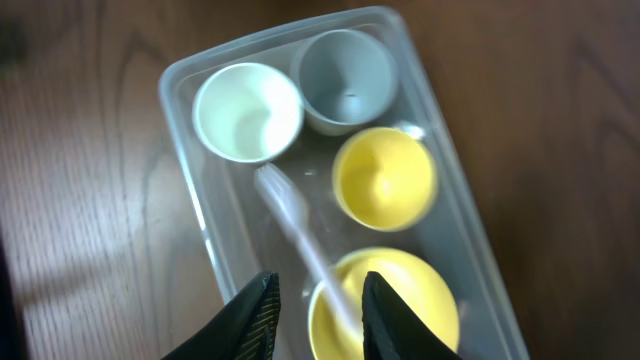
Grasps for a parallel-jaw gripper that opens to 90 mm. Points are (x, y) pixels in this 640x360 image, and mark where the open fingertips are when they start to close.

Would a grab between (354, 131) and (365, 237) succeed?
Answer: Yes

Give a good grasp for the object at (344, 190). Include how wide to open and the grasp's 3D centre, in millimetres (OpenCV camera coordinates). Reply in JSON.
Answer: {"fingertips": [[356, 131], [389, 232]], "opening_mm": 90, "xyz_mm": [47, 3, 275]}

